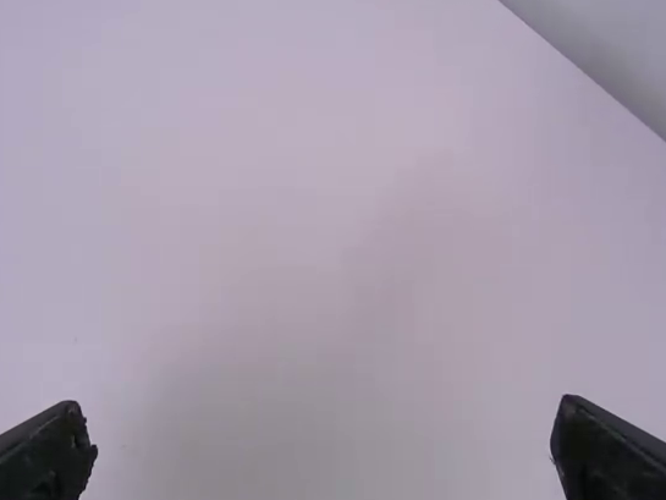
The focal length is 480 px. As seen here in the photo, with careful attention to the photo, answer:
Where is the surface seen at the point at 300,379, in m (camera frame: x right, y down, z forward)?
(-0.015, 0.058, 0.214)

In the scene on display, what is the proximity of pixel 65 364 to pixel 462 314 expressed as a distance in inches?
7.17

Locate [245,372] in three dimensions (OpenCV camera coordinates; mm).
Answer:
(-39, 54, 209)

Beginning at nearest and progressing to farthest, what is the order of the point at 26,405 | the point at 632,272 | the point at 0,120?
the point at 26,405 < the point at 0,120 < the point at 632,272

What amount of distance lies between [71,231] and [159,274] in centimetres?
4.2

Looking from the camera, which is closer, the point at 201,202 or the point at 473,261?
the point at 201,202

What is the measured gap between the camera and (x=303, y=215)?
234 millimetres

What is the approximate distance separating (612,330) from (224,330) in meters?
0.20

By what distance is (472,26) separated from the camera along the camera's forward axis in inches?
11.53

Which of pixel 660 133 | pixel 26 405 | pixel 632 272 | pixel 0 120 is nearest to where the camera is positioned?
pixel 26 405

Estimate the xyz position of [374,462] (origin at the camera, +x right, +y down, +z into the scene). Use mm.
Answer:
(18, 94, 213)

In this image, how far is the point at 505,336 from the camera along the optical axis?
0.24 metres

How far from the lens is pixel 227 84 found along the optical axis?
0.24 metres

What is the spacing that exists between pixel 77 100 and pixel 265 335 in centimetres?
14.2

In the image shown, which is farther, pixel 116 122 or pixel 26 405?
pixel 116 122

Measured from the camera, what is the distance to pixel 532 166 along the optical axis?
27.6cm

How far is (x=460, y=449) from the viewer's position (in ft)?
0.73

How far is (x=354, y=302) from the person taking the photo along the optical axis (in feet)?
0.75

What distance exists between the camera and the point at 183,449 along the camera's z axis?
19.5 centimetres

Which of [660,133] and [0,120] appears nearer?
[0,120]

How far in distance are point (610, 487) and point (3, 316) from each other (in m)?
0.21

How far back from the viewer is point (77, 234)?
206 millimetres

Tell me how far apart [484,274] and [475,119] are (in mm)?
91
